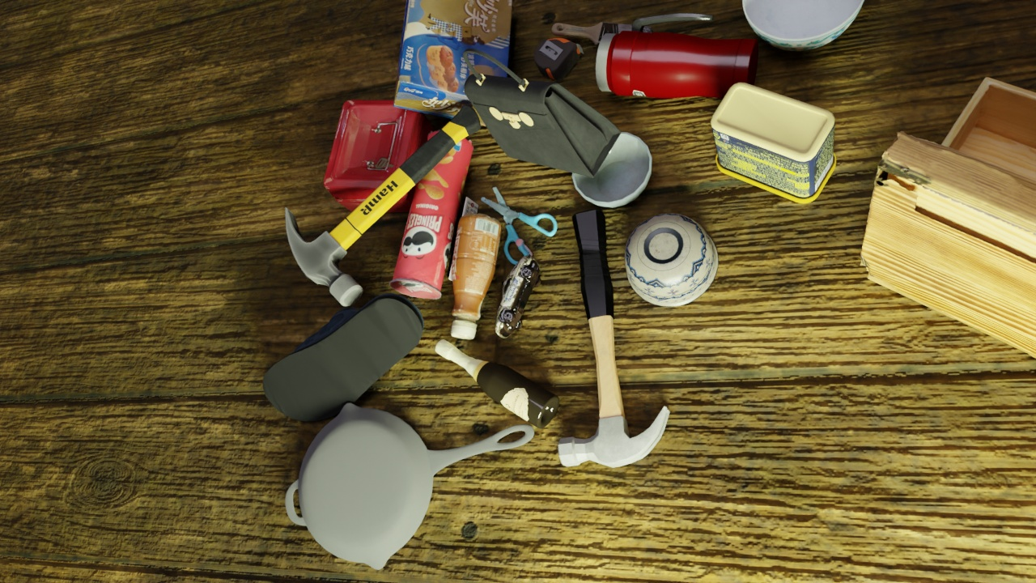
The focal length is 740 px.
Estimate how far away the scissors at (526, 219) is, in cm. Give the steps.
Edge pixels: (481, 197), (531, 255)
Actual size across the line of sight ≈ 10.6 cm
Size in the image = √((531 - 481)² + (255 - 197)²) = 77 px
Distance = focal length · actual size / size in the image = 740 · 10.6 / 77 = 101.9 cm
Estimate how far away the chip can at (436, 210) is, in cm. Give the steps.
Edge pixels: (462, 140), (425, 299)
Actual size across the line of sight ≈ 23.0 cm
Size in the image = √((462 - 425)² + (299 - 140)²) = 163 px
Distance = focal length · actual size / size in the image = 740 · 23.0 / 163 = 104.4 cm
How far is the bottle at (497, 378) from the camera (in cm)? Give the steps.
Edge pixels: (437, 342), (554, 416)
Actual size across the line of sight ≈ 17.7 cm
Size in the image = √((554 - 437)² + (416 - 342)²) = 138 px
Distance = focal length · actual size / size in the image = 740 · 17.7 / 138 = 94.9 cm
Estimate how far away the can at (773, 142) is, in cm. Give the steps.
Edge pixels: (712, 115), (835, 162)
Actual size across the line of sight ≈ 15.7 cm
Size in the image = √((835 - 712)² + (162 - 115)²) = 132 px
Distance = focal length · actual size / size in the image = 740 · 15.7 / 132 = 88.0 cm
